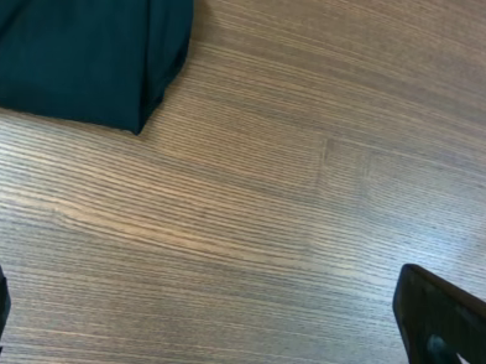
The black garment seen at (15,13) relative to the end effector axis, up/down, as seen from the wrist camera in inches?
To bring the jaws onto the black garment vertically in the wrist view, the gripper should travel 1.6 inches up.
What forward advance puts the fingertips level with the black garment in inches?
Along the gripper's pointing direction, the black garment lies ahead of the fingertips by 5.6 inches.
Does the black garment appear on the right-hand side relative to the gripper? (yes/no)
no
